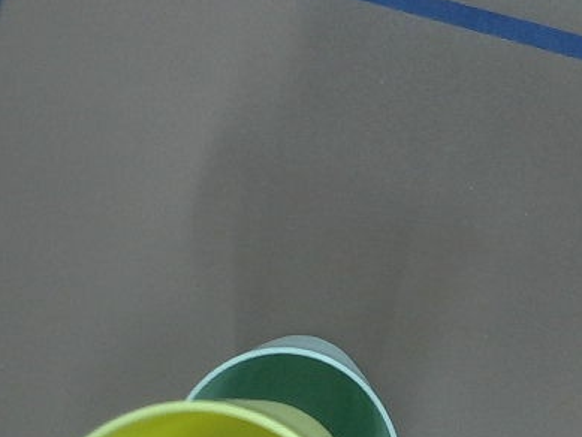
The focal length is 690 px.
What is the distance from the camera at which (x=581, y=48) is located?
0.296m

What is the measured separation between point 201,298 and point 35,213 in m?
0.085

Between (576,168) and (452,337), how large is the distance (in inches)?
3.61

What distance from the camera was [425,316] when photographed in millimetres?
303

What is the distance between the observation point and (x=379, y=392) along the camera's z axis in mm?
305

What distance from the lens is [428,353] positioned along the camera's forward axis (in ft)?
0.994

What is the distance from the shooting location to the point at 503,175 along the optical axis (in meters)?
0.300

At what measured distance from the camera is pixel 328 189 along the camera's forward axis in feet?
1.003

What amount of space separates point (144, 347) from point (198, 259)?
0.046 meters

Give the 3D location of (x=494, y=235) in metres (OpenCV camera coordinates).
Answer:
(0.089, 0.008, 0.300)

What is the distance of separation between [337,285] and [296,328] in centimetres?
2.6

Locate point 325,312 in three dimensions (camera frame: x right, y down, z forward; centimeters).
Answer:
(1.5, 4.1, 30.6)

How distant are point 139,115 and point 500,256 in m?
0.172

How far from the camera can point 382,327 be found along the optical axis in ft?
0.999

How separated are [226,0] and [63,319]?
6.35 inches

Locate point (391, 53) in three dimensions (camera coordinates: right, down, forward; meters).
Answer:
(0.045, -0.073, 0.303)

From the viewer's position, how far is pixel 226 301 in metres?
0.310

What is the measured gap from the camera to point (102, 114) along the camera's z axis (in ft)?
1.027
